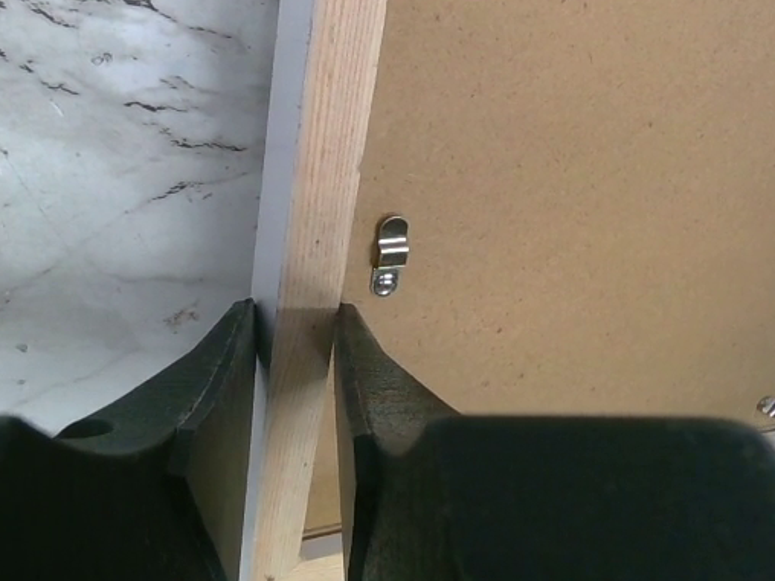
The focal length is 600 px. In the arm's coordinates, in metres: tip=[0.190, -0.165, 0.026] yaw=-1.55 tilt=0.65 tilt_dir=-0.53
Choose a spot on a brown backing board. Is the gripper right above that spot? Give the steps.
Brown backing board: at (586, 148)
Where the gripper would land: (295, 316)
Error right in the image ≈ 0.081 m
Error up in the image ≈ 0.037 m
Image right, in the arm's axes = (cos(yaw), sin(yaw)) = (cos(-1.55), sin(-1.55)) = (0.021, -1.000)
Image up, in the arm's axes = (-sin(yaw), cos(yaw)) = (1.000, 0.021)
Move = error right × image right + error up × image up = 0.081 × (0.021, -1.000) + 0.037 × (1.000, 0.021) = (0.039, -0.080) m
Goal = tip + move = (0.190, -0.165) + (0.039, -0.080) = (0.229, -0.245) m
Length of the move = √(0.039² + (-0.080)²) = 0.089 m
Lined up (within 0.02 m)? 0.089 ≥ 0.02, so no
